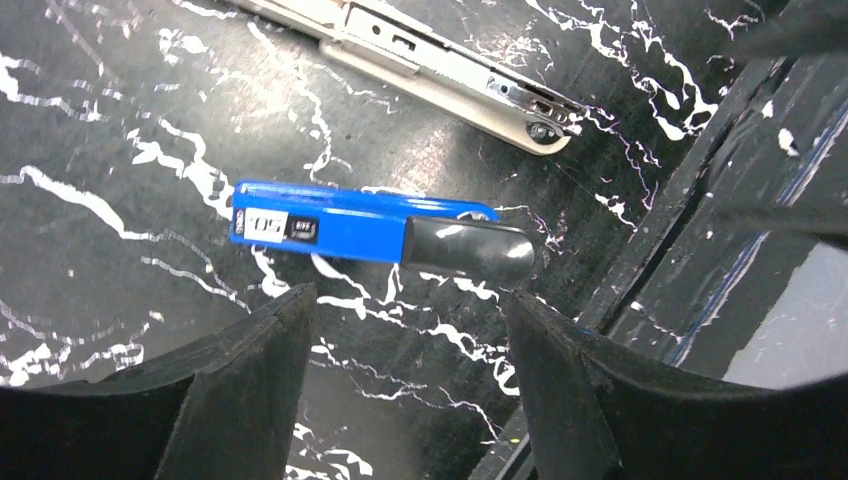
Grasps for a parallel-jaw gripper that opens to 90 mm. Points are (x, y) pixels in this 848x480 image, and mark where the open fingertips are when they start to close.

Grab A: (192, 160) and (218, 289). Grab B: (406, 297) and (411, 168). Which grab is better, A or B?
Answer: B

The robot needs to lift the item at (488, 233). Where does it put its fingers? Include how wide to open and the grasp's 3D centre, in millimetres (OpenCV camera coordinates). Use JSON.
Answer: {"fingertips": [[373, 276], [383, 178]], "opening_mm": 50, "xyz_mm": [-19, -8, 219]}

